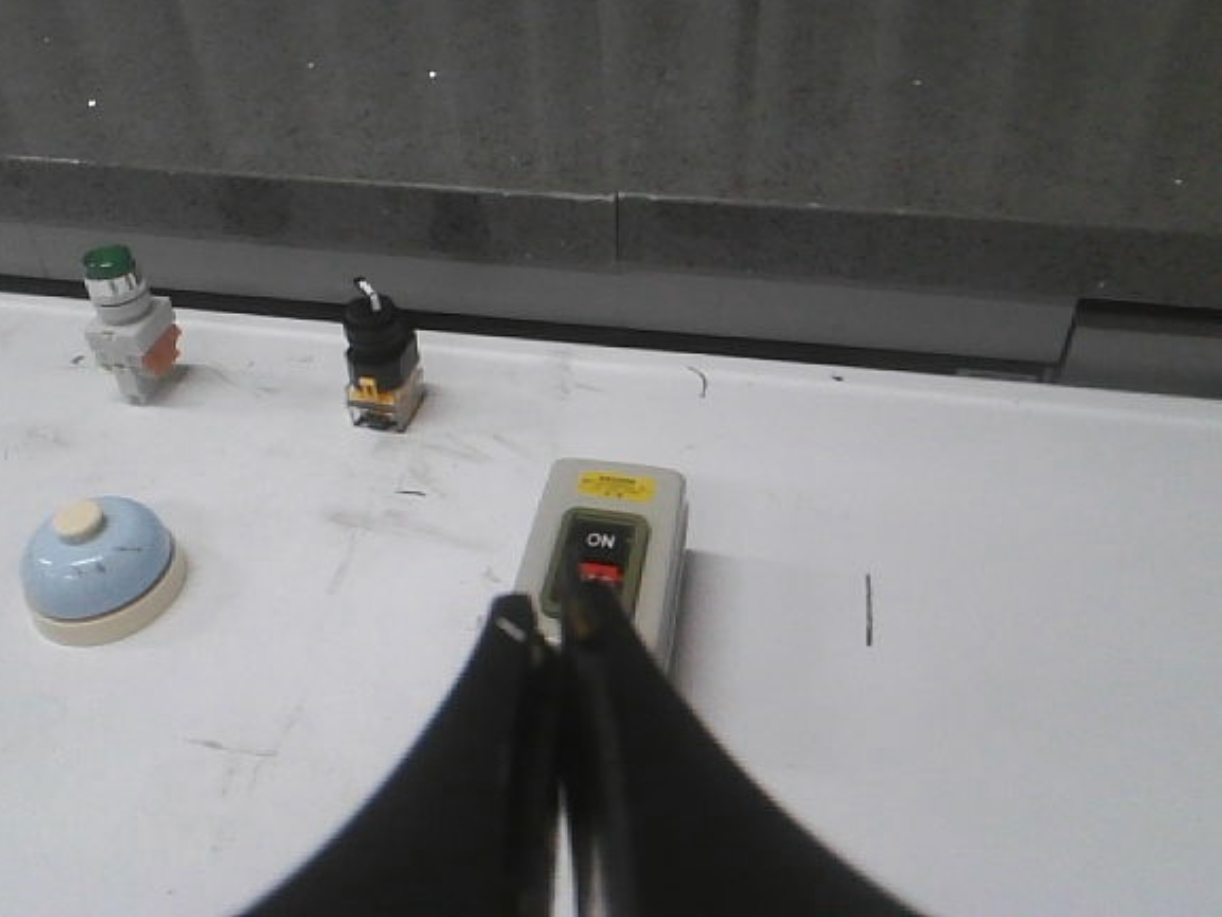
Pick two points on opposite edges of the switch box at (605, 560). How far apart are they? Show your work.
Real span ≈ 5.9 cm
Edges: (525, 549), (683, 571)
Span in pixels = √((683 − 525)² + (571 − 549)²) = 160 px
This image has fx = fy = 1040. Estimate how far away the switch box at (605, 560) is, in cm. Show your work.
Distance = focal length × real span ÷ span in pixels = 1040 × 5.9 ÷ 160 = 38.4 cm
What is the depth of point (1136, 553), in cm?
43.5
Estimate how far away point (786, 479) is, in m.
0.481
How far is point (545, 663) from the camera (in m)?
0.092
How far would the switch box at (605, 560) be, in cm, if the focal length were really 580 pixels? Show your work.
Distance = focal length × real span ÷ span in pixels = 580 × 5.9 ÷ 160 = 21.4 cm
